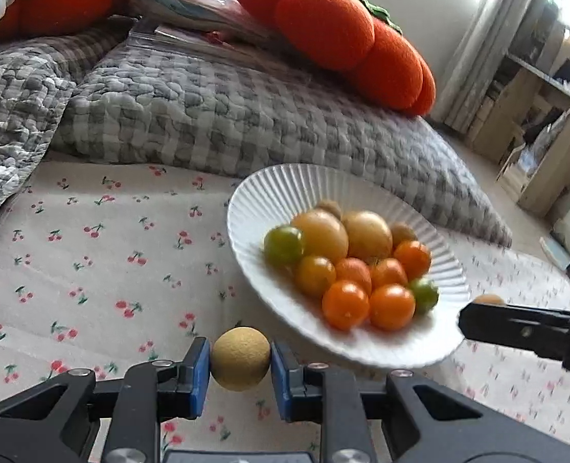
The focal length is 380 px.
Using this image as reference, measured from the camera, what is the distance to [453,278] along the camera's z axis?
0.31 meters

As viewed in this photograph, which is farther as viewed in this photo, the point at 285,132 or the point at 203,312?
the point at 285,132

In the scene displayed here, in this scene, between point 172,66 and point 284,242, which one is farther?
point 172,66

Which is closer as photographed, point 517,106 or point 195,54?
point 195,54

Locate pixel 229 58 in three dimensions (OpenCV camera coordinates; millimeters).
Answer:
(-66, -226, 458)

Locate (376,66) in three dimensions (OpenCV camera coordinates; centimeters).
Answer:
(12.3, -21.3, 45.4)

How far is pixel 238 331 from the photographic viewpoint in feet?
0.48

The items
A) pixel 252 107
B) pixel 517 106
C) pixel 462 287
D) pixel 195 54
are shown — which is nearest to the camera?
pixel 462 287

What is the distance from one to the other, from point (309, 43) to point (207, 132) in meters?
0.19

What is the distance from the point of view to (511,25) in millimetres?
1793

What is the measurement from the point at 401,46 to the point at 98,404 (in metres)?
0.52

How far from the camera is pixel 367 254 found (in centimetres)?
30.4

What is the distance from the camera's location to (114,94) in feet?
1.05

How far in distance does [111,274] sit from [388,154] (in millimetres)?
321

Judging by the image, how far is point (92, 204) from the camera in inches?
11.09

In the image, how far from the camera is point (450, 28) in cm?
201.0

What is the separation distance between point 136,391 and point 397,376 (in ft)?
0.22

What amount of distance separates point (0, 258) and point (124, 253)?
0.310 feet

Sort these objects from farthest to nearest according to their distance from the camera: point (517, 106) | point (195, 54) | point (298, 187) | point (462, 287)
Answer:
point (517, 106)
point (195, 54)
point (298, 187)
point (462, 287)

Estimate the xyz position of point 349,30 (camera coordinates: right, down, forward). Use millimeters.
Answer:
(86, -247, 419)

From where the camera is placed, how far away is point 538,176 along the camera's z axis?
5.523ft

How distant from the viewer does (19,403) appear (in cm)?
6.5

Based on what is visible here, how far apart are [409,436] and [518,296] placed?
45.1 centimetres
